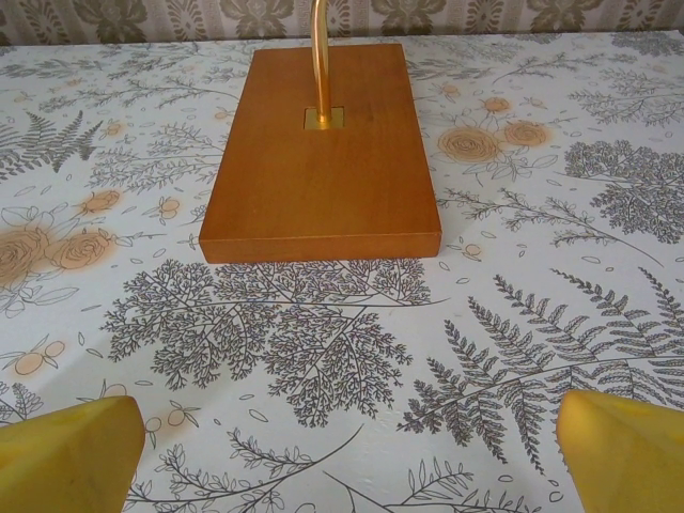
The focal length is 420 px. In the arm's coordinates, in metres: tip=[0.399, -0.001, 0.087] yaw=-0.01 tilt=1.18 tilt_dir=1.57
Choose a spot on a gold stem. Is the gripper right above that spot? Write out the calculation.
Gold stem: at (316, 42)
Where the gripper would land: (357, 494)
Error right in the image ≈ -0.013 m
Error up in the image ≈ 0.208 m
Image right, in the arm's axes = (cos(yaw), sin(yaw)) = (cos(-0.01), sin(-0.01)) = (1.000, -0.010)
Image up, in the arm's axes = (-sin(yaw), cos(yaw)) = (0.010, 1.000)
Move = error right × image right + error up × image up = -0.013 × (1.000, -0.010) + 0.208 × (0.010, 1.000) = (-0.011, 0.208) m
New position = tip + move = (0.399, -0.001) + (-0.011, 0.208) = (0.388, 0.207) m
Length of the move = √((-0.011)² + 0.208²) = 0.208 m
Lined up (within 0.02 m)? 0.208 ≥ 0.02, so no
